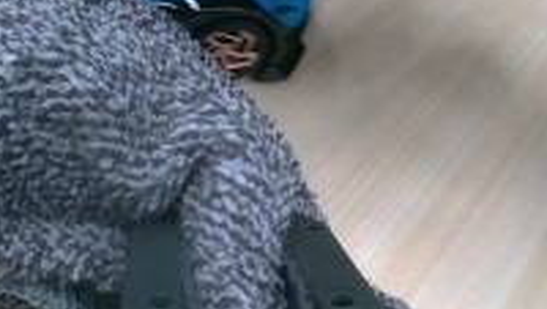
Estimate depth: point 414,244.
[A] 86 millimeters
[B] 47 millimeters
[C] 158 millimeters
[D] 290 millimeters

C

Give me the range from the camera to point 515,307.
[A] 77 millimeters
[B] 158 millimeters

B

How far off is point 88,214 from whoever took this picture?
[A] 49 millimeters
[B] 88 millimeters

B

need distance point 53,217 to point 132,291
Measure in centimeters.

2.1 centimeters

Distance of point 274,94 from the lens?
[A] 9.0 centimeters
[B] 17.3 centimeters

B

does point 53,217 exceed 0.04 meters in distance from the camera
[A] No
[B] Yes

B

